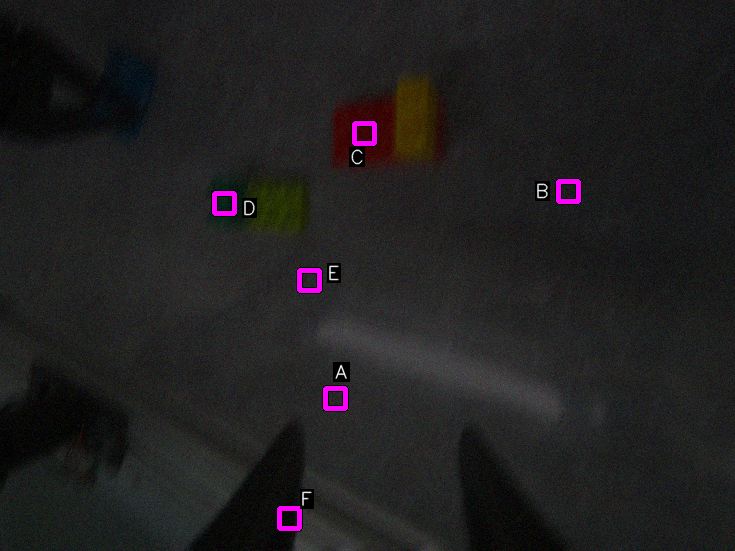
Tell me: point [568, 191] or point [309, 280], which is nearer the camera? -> Point [568, 191]
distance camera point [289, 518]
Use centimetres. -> ~8.7 centimeters
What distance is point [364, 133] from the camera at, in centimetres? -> ~17.9 centimeters
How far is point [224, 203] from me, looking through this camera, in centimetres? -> ~21.9 centimeters
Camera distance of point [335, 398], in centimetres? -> ~23.4 centimeters
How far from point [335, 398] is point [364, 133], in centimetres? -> ~17.2 centimeters
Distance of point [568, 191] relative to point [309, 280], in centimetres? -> ~17.0 centimeters
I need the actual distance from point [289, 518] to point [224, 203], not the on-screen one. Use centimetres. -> ~18.8 centimeters
